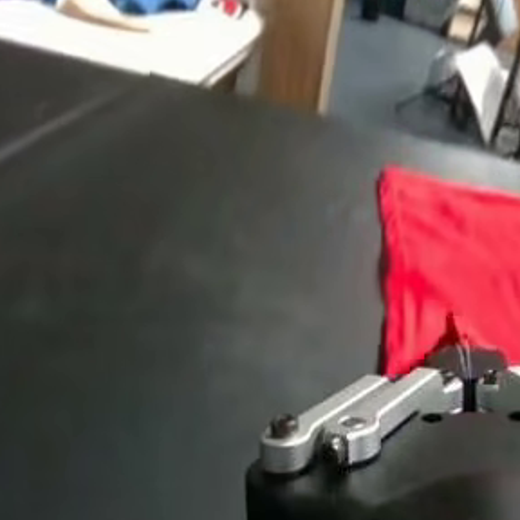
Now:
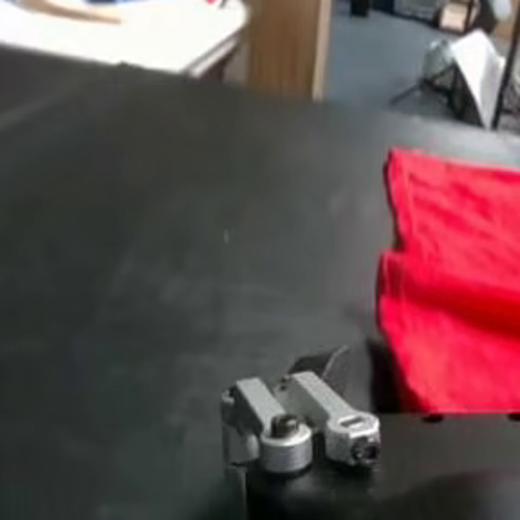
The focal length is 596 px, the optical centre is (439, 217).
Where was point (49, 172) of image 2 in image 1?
[96, 172]
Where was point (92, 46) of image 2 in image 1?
[124, 54]
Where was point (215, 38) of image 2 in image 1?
[232, 49]
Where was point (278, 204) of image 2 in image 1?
[284, 210]
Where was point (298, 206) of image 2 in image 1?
[301, 212]
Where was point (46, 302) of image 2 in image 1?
[101, 278]
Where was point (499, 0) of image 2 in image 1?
[505, 16]
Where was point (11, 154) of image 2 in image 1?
[64, 154]
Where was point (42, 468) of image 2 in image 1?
[106, 397]
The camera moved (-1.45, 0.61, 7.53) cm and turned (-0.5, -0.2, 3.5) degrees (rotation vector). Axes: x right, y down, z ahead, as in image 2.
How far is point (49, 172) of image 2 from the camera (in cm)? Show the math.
Match in image 1: (96, 172)
Lens distortion: small
Without the rotation = (96, 172) rotated by (0.5, 0.2, -3.5) degrees = (96, 188)
Parallax in x = 96 − 49 = 47 px
Pixels from centre = 96 − 439 = -343 px
Depth = (focal length × move right − pixels from centre × move ahead) / parallax = (596 × (-1.45) − (-343) × 7.53) / 47 = (-864.2 − (-2582.79)) / 47 = 1718.59 / 47 = 36.6 cm
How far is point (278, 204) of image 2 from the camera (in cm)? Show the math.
Match in image 1: (284, 210)
Lens distortion: small
Without the rotation = (284, 210) rotated by (0.5, 0.2, -3.5) degrees = (286, 214)
Parallax in y = 214 − 204 = 10 px
Pixels from centre = 214 − 217 = -3 px
Depth = (focal length × move down − pixels from centre × move ahead) / parallax = (596 × 0.61 − (-3) × 7.53) / 10 = (363.56 − (-22.59)) / 10 = 386.15 / 10 = 38.6 cm
